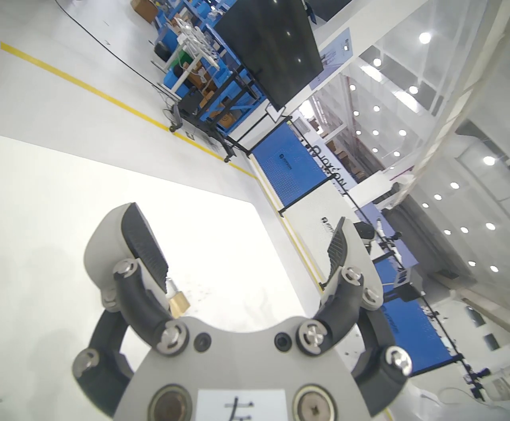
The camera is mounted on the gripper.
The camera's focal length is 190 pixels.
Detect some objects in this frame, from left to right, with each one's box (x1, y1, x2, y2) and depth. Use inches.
blue plastic bin: [163, 68, 189, 98], 105.1 in
cardboard box: [166, 8, 191, 35], 123.7 in
black tv stand: [169, 67, 258, 163], 88.7 in
brass padlock: [169, 291, 190, 319], 13.5 in
cardboard box: [183, 62, 217, 91], 101.7 in
cardboard box: [200, 91, 236, 129], 128.8 in
large black tv screen: [214, 0, 323, 110], 65.1 in
blue partition panel: [253, 123, 327, 206], 142.0 in
white partition panel: [284, 182, 384, 281], 126.3 in
blue partition panel: [375, 259, 452, 372], 90.6 in

